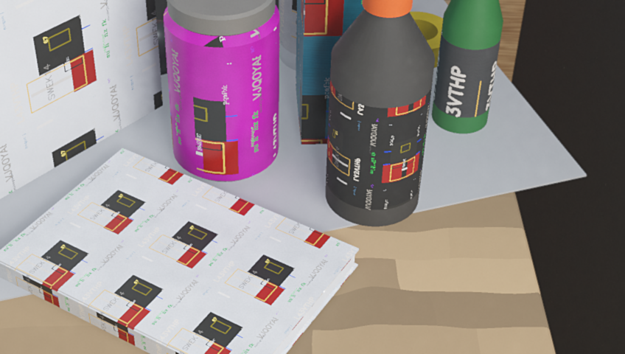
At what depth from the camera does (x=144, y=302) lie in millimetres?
650

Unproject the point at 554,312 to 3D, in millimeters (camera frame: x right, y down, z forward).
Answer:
(344, 192, 1550)

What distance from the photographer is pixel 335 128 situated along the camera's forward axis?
27.40 inches

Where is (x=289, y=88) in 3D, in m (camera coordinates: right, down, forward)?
(-0.018, -0.068, 0.847)

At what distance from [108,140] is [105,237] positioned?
0.393ft

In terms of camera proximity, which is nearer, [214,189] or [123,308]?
[123,308]

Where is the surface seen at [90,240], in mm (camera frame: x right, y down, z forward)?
(-140, 40, 690)

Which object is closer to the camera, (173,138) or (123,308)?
(123,308)

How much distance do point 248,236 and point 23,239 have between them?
142mm

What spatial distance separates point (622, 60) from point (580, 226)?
260 millimetres

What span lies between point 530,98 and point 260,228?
1080mm

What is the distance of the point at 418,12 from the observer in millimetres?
901

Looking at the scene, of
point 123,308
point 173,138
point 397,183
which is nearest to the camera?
point 123,308

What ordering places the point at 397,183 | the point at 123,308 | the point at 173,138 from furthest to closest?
the point at 173,138 > the point at 397,183 > the point at 123,308

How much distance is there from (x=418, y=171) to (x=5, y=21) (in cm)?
27.8

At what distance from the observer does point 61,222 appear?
0.702m

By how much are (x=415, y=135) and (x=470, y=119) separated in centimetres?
12.3

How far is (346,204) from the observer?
72.4 cm

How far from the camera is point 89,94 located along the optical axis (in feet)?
2.490

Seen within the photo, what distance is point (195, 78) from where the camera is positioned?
0.700m

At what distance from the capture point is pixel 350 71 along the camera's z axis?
2.167ft

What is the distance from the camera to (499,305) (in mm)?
678

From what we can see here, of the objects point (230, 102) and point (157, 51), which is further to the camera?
point (157, 51)
